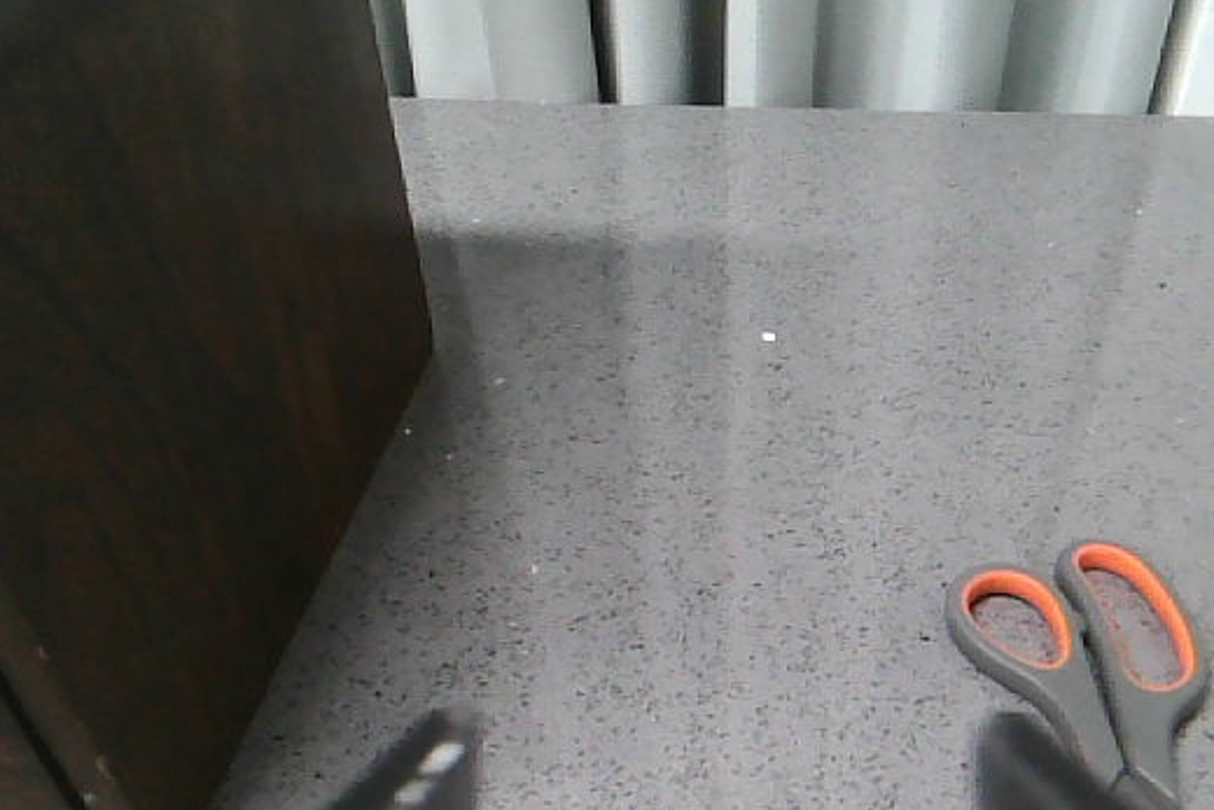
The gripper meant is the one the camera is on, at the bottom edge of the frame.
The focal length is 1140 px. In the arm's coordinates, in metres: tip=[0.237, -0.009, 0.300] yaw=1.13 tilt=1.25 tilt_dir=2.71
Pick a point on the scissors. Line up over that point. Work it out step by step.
Scissors: at (1117, 717)
Spot straight below the gripper: below the picture
Error right in the picture ≈ 0.105 m
Error up in the picture ≈ 0.147 m
Picture right, in the arm's axes = (cos(yaw), sin(yaw)) = (cos(1.13), sin(1.13)) = (0.427, 0.904)
Picture up, in the arm's axes = (-sin(yaw), cos(yaw)) = (-0.904, 0.427)
Move = error right · picture right + error up · picture up = 0.105 · (0.427, 0.904) + 0.147 · (-0.904, 0.427) = (-0.088, 0.158) m
Target = tip + move = (0.237, -0.009) + (-0.088, 0.158) = (0.149, 0.149) m
Distance to move = √((-0.088)² + 0.158²) = 0.181 m
Already lined up (within 0.02 m)? 0.181 ≥ 0.02, so no
